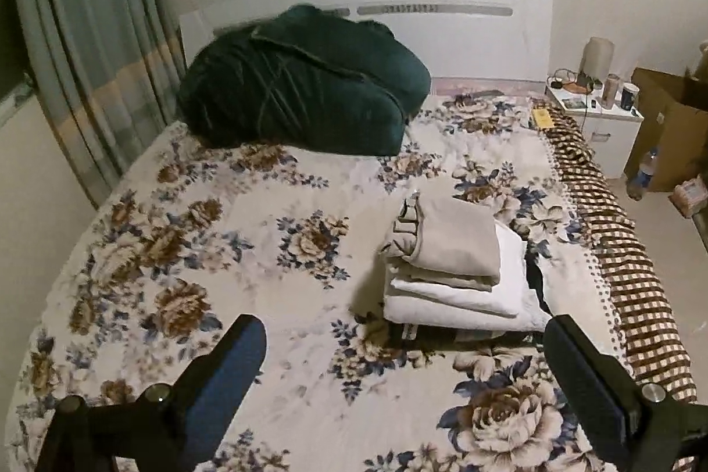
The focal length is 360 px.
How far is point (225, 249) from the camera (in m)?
0.83
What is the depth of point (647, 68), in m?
1.55
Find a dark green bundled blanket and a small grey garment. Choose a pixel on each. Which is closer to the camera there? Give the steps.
Dark green bundled blanket: at (311, 78), depth ~ 110.2 cm
Small grey garment: at (436, 233), depth ~ 55.0 cm
Depths: 55.0 < 110.2
Answer: small grey garment
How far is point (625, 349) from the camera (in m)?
0.59
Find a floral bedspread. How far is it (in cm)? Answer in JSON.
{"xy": [363, 456], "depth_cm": 49.9}
